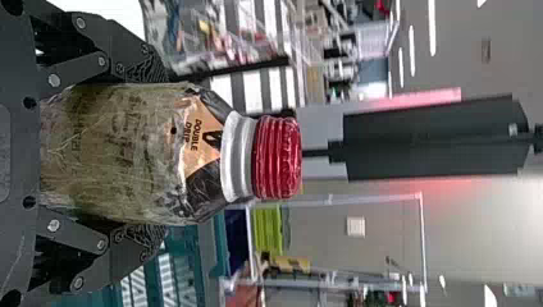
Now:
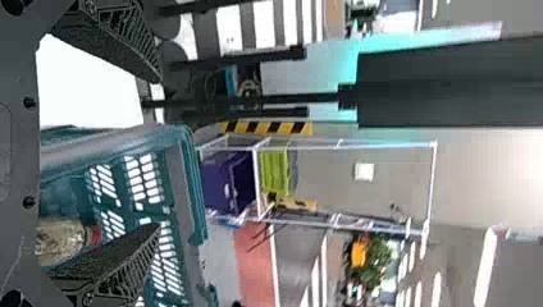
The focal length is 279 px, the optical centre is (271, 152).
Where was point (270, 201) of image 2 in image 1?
[263, 261]
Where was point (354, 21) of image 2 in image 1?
[332, 89]
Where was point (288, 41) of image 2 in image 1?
[274, 106]
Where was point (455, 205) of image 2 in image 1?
[448, 257]
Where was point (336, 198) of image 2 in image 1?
[331, 255]
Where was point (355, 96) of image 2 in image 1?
[344, 151]
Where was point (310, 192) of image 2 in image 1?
[304, 249]
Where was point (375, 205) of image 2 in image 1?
[371, 261]
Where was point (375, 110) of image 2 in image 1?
[362, 164]
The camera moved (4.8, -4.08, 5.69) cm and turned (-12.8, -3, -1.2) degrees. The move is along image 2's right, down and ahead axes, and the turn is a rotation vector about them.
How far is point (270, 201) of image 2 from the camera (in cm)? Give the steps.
In image 1: (263, 261)
Lens distortion: small
Corrected for the turn = (263, 261) rotated by (12.8, 3, 1.2) degrees = (276, 194)
Parallax in y = 194 - 201 = -7 px, too small to triangulate
Depth by eye ≈ 209.2 cm
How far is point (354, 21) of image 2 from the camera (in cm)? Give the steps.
In image 1: (332, 89)
Lens distortion: small
Corrected for the turn = (332, 89) rotated by (12.8, 3, 1.2) degrees = (355, 19)
Parallax in y = 19 - 21 = -2 px, too small to triangulate
Depth by eye ≈ 848.8 cm
